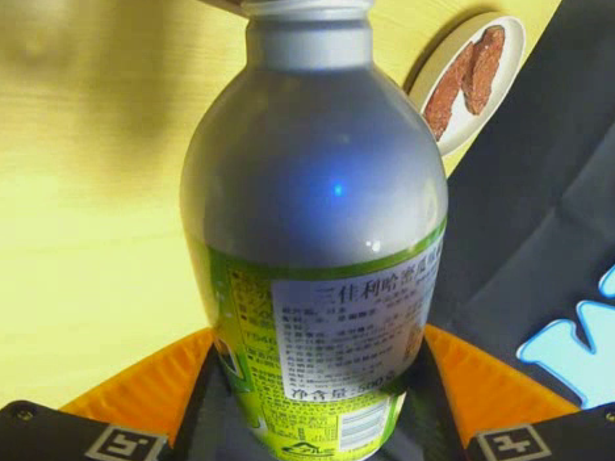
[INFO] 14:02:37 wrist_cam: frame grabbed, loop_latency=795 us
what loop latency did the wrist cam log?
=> The logged loop latency was 795 us.
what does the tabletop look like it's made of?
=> Light-coloured wood, or a wood-look surface
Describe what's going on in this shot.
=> A gripper with black and orange fingers is at the bottom of the view, with a silver and green bottle between them. Behind it is a pale yellowish tabletop with a white dish holding two reddish-brown pieces near the top right. Dark fabric with a white and light blue marking fills the right side.
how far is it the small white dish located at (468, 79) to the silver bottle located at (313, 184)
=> 43.3 cm.
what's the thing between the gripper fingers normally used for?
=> Holding a drink
